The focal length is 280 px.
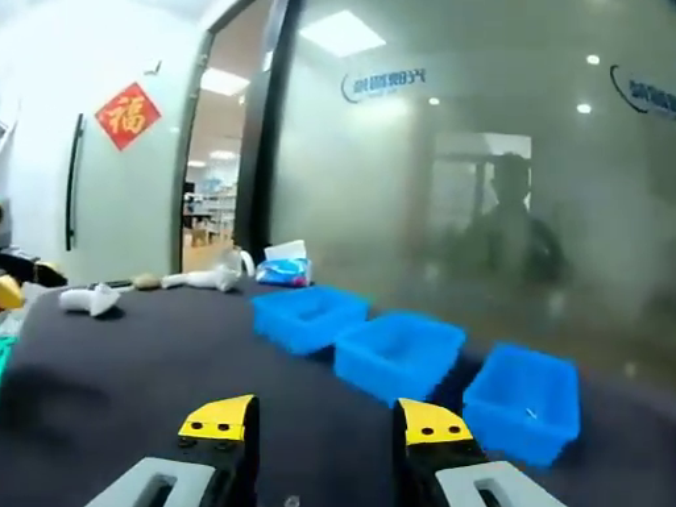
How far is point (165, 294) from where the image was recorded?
507 mm

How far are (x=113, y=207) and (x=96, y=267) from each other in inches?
14.64

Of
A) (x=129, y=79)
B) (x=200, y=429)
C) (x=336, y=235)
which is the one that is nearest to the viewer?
(x=200, y=429)

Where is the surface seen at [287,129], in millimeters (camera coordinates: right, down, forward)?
(-154, -391, 808)

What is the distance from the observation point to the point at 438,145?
1.657 feet

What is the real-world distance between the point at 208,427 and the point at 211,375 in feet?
0.791

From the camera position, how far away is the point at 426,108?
0.513m

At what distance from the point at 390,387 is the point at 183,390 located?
21.9cm

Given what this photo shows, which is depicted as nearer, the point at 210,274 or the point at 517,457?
the point at 517,457

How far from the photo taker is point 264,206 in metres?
0.875

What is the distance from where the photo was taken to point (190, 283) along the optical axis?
580 millimetres

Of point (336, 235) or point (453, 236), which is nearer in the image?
point (453, 236)

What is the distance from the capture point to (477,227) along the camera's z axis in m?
0.467

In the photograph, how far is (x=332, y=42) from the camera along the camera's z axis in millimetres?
666

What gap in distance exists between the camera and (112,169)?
3.801 ft

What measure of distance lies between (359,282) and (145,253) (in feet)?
4.638

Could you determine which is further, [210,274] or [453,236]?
[210,274]

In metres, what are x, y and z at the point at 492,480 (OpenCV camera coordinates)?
(0.039, 0.054, 0.043)

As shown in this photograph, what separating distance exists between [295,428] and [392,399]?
10.7 cm

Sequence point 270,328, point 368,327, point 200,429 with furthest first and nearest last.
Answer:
point 270,328 → point 368,327 → point 200,429

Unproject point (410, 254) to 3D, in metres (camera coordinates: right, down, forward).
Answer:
(0.150, 0.002, 0.565)

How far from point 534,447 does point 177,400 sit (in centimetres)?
34.2

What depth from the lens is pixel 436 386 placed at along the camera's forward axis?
0.977 feet
